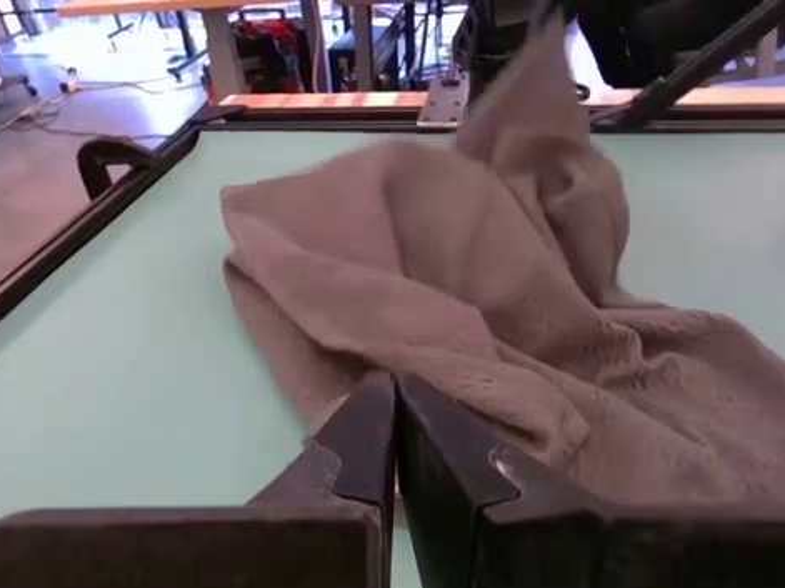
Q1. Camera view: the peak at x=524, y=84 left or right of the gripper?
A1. right

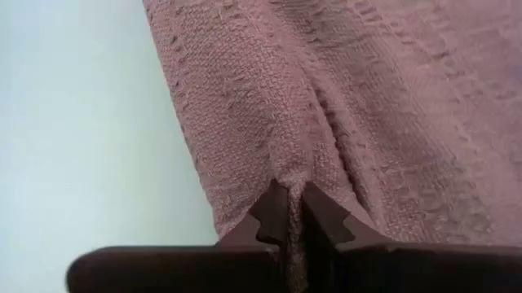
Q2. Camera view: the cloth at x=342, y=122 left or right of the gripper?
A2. right

